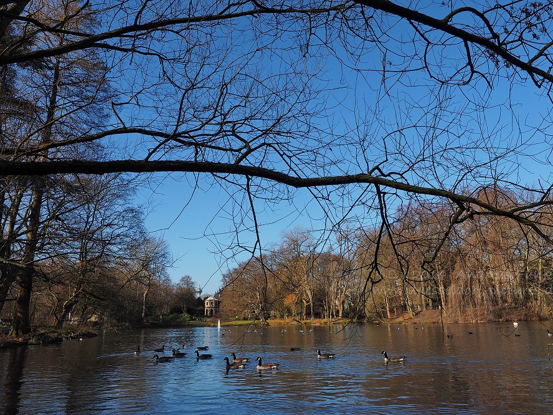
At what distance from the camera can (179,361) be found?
17784 mm

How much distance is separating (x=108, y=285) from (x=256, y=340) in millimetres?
9025

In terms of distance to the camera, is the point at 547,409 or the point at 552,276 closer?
the point at 552,276

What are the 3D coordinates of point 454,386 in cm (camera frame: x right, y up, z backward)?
(407, -408, -1043)

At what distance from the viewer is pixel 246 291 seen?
3179 mm

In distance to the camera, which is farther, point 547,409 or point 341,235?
point 547,409

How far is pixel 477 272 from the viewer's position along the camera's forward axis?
3252 mm

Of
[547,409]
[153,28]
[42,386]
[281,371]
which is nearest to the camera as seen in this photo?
[153,28]

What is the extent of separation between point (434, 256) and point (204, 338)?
30699 mm

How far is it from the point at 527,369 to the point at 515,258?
36.0ft

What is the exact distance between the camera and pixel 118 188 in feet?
31.2

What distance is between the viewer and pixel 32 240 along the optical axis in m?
8.52

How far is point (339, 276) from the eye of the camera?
9.91 feet

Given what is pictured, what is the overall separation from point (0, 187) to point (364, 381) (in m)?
9.30

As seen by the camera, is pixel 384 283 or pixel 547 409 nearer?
pixel 384 283

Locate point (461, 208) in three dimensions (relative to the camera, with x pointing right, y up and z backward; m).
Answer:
(1.02, -0.01, -2.50)

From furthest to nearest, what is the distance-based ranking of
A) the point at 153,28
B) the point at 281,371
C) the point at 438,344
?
the point at 438,344 > the point at 281,371 > the point at 153,28

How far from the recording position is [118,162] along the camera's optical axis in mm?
2904

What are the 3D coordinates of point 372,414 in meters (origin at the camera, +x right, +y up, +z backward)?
(1.71, -3.68, -8.12)

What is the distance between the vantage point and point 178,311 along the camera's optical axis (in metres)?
57.9

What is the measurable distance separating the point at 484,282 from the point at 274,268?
6.83 ft

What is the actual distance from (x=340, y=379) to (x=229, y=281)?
34.0ft

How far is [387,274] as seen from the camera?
3440 mm
